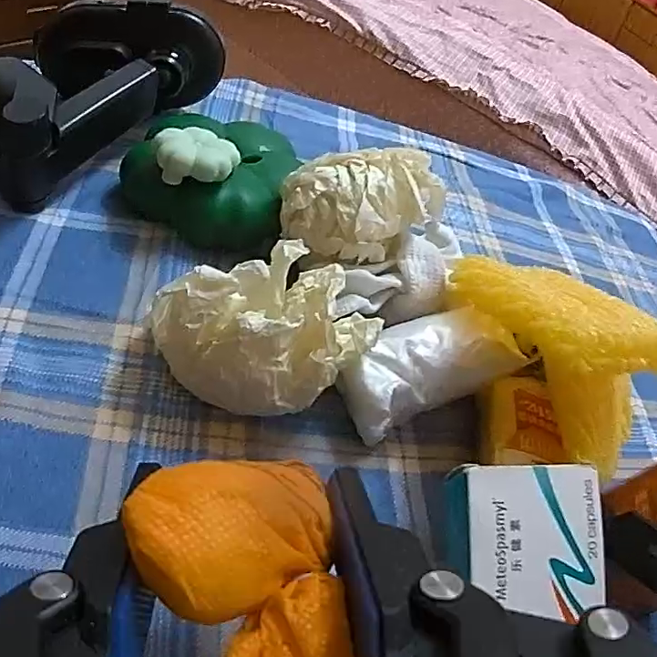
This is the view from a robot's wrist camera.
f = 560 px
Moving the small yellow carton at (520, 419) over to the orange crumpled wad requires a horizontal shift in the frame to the left.
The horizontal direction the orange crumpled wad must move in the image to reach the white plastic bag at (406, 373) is right.
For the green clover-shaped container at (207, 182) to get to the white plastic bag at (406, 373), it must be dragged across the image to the right.
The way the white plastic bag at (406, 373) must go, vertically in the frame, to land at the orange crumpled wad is down.
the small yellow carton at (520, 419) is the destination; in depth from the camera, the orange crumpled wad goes farther
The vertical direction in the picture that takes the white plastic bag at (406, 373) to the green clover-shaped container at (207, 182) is up.
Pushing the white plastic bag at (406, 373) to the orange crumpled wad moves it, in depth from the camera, closer
